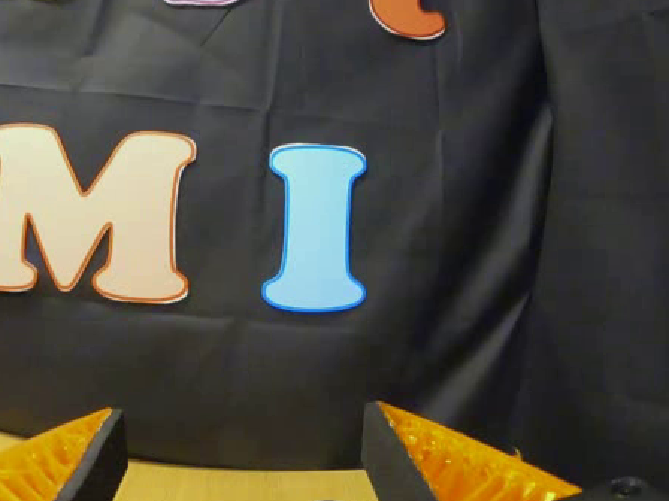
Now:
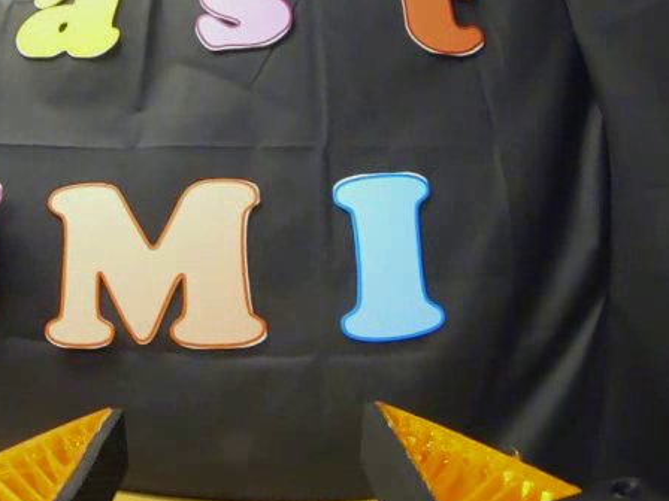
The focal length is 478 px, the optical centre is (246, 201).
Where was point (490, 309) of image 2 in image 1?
[412, 292]
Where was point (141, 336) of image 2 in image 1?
[63, 283]
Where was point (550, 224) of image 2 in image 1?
[482, 214]
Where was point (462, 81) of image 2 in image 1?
[416, 64]
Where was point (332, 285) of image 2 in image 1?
[257, 250]
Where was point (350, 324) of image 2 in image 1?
[271, 291]
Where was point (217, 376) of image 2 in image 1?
[134, 330]
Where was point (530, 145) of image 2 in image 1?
[475, 135]
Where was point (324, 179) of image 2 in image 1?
[263, 144]
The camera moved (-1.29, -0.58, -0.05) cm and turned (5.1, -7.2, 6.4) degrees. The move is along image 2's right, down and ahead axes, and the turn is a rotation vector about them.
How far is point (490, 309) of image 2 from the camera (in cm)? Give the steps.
Same point in image 1: (412, 292)
Lens distortion: too large to triangulate
Depth: about 74.5 cm
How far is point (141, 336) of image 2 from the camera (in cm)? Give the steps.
Same point in image 1: (63, 283)
Lens distortion: too large to triangulate
Depth: about 76.4 cm
